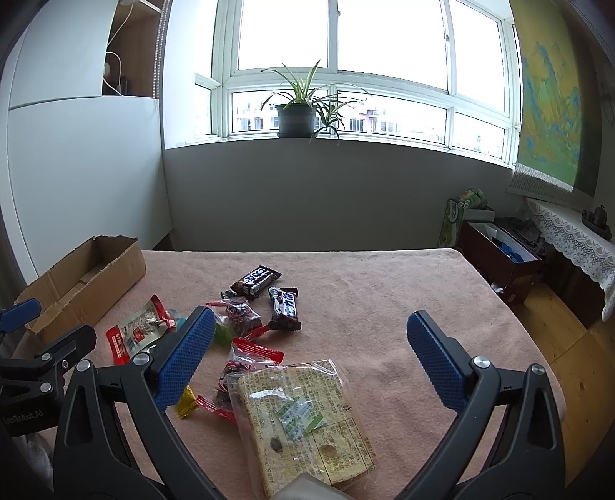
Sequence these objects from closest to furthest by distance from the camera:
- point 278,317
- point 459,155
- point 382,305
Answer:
point 278,317
point 382,305
point 459,155

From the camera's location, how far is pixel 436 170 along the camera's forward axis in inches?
30.24

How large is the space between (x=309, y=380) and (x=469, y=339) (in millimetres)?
214

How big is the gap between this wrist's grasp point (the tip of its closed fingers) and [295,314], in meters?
0.14

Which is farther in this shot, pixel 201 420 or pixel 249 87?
pixel 249 87

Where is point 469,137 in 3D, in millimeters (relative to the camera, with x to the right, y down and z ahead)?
(1234, -804, 1374)

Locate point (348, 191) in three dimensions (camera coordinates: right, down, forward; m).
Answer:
(0.137, -0.177, 0.797)

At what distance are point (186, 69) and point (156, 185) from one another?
1.770 ft

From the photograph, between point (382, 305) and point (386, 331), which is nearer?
point (386, 331)

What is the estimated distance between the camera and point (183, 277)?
343 mm

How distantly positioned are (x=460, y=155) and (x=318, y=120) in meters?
0.56

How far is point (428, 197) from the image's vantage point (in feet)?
2.68

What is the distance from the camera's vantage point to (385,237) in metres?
0.88

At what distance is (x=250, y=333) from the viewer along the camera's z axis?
0.763ft

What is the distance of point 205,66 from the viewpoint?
1015mm

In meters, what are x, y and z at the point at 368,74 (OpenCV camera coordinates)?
(0.383, -1.077, 1.209)

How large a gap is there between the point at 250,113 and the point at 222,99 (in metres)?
0.21

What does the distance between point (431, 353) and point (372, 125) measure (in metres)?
1.58

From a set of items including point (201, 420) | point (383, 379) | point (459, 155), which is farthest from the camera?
point (459, 155)

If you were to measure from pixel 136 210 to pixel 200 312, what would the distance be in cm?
69.8

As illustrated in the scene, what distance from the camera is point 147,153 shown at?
60.5 cm

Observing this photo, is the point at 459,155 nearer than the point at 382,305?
No

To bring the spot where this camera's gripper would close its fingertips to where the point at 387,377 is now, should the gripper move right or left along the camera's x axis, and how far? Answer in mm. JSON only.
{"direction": "right", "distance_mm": 77}

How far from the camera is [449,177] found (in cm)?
77.9

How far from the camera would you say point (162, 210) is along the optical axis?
74.2 cm

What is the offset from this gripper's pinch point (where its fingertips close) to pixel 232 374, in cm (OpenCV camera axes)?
(-6.5, 7.6, 4.3)

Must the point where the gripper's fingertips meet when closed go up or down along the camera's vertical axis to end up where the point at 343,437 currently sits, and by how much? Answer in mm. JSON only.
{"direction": "down", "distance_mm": 93}
